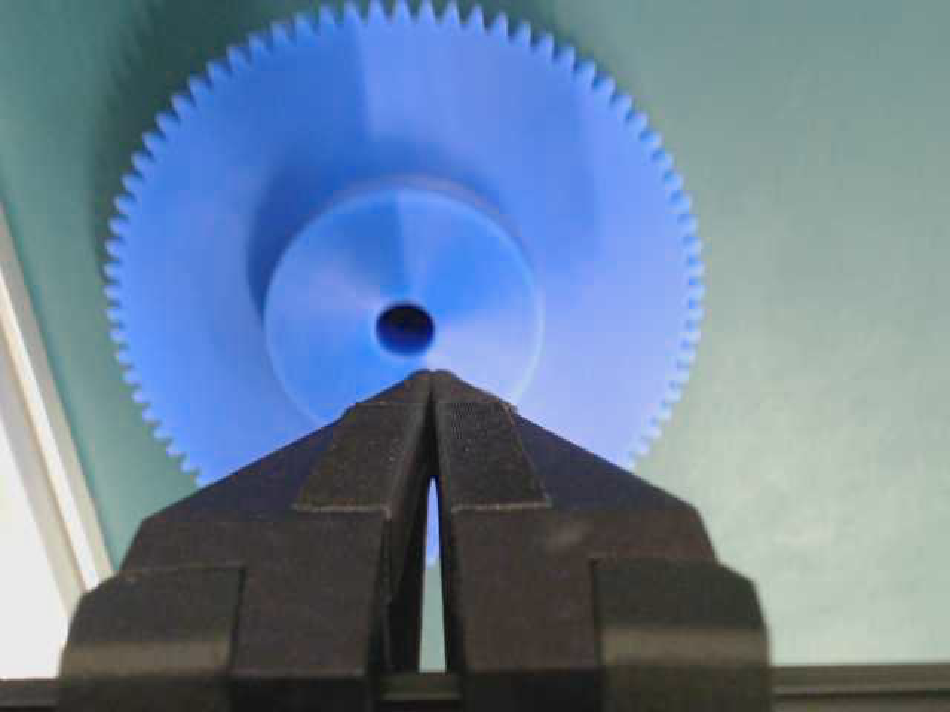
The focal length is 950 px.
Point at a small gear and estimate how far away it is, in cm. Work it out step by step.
Position in the image: (380, 196)
Edges: (109, 251), (695, 224)
Span in pixels = sqrt((695 - 109)^2 + (251 - 224)^2) = 587 px
True span: about 12.4 cm
Depth = focal length * true span / span in pixels = 950 * 12.4 / 587 = 20.1 cm
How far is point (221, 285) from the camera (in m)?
0.203
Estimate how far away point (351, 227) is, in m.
0.189
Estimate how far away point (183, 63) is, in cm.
19.6
